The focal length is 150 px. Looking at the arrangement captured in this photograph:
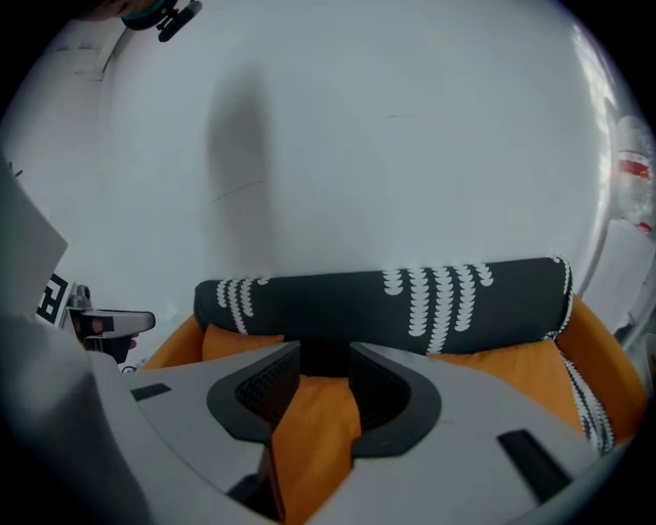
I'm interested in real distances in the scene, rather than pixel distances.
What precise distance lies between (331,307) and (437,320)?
0.888 ft

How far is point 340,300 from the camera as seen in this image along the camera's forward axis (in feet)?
1.251

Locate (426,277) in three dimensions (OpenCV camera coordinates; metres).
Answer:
(0.241, 0.027, 0.329)

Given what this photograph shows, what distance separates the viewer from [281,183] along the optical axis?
340 mm

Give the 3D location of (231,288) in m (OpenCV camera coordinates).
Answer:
(-0.330, 0.078, 0.488)

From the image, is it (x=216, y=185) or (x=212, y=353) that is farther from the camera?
(x=212, y=353)

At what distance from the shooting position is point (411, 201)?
30.1 centimetres

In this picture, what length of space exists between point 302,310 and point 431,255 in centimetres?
36.5

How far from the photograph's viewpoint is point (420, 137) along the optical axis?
0.233 meters

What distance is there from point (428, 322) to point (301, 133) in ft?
1.745

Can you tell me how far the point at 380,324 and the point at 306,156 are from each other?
0.434m

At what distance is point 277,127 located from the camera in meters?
0.276

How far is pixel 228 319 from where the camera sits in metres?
0.508

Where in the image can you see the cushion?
[314, 432]

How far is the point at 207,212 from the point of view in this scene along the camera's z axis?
16.52 inches

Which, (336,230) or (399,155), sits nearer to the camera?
(399,155)

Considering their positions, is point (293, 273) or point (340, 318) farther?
point (293, 273)

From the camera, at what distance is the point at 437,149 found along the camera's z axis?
0.769 feet
